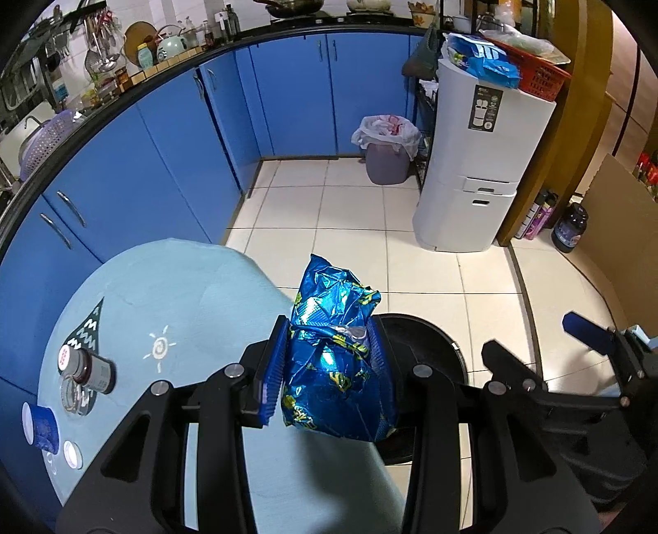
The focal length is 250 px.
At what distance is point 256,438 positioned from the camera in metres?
0.162

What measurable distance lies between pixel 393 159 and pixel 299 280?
711mm

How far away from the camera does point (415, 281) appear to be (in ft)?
2.994

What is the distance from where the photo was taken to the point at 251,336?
0.215 m

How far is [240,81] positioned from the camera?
39.07 inches

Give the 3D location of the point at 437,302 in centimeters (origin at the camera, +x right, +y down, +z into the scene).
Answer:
(39.8, 14.1, 85.5)

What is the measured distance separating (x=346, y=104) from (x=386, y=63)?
1.010 ft

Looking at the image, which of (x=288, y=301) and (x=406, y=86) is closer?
(x=288, y=301)

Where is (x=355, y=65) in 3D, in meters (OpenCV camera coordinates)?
(0.128, -0.925, 0.912)

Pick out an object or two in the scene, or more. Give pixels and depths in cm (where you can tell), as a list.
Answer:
- white cap [72,454]
- pale blue cloth [173,304]: 24.2 cm
- white bag [374,129]: 103.8 cm

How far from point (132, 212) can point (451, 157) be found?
0.933 m

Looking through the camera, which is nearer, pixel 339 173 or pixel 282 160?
pixel 339 173

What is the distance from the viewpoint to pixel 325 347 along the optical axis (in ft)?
0.323

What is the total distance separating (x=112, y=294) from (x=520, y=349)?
3.752ft

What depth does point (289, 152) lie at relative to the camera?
1.392 m

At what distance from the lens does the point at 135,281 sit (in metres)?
0.268

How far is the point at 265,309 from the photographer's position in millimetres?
229

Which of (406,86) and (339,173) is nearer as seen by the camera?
(406,86)
